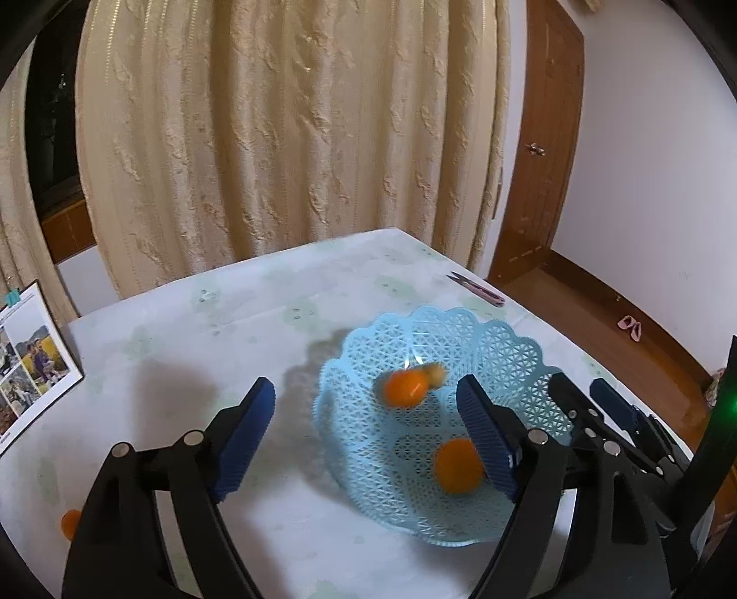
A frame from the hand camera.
1. Need depth of point x=280, y=147 from the camera.
(a) 56 centimetres (b) 37 centimetres
a
2. What distance is there between point x=280, y=147 and point x=433, y=234?
(a) 41 centimetres (b) 59 centimetres
b
3. distance point x=167, y=387 and point x=364, y=351
(a) 21 centimetres (b) 12 centimetres
a
4. What is the depth value of point x=433, y=234?
(a) 189 centimetres (b) 95 centimetres (c) 134 centimetres
b
5. What's the depth to point x=536, y=227?
(a) 91 centimetres (b) 166 centimetres
b
6. Estimate the distance that separates point x=598, y=337 and point x=383, y=194.
(a) 94 centimetres (b) 175 centimetres (c) 27 centimetres (d) 50 centimetres
b
7. Need depth of point x=167, y=387 from the camera.
(a) 24 centimetres (b) 41 centimetres
a
8. Which is nearer to us in this shot, point x=364, y=351 or point x=598, y=337?
(a) point x=364, y=351 (b) point x=598, y=337
a
